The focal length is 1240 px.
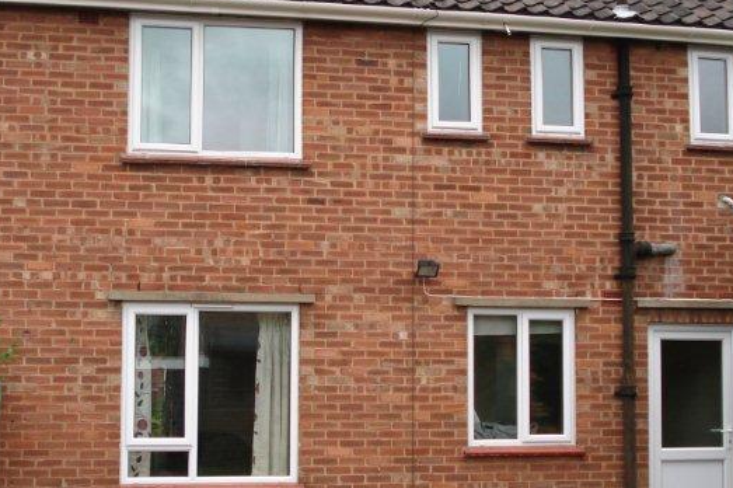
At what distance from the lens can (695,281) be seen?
12.7 metres

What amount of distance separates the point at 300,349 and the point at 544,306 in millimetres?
2459

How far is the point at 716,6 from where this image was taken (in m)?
13.2

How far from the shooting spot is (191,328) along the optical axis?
37.6ft

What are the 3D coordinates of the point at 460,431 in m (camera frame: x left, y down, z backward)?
(-0.90, 1.80, -11.93)

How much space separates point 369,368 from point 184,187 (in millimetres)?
2438

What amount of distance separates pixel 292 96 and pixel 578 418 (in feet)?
13.8

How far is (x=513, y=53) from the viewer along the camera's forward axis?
41.0ft

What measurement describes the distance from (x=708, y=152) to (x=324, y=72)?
4062 millimetres

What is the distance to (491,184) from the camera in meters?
12.3

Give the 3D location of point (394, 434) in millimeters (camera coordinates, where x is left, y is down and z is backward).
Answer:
(-266, 1800, -11762)

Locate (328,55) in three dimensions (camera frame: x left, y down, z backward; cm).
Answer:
(37, -182, -1207)

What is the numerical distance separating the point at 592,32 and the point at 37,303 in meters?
5.99

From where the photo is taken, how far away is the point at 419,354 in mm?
11901

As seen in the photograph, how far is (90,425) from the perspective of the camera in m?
11.2

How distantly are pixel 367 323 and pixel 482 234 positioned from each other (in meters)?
1.45

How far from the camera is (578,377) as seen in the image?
12280mm

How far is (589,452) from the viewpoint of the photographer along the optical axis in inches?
481
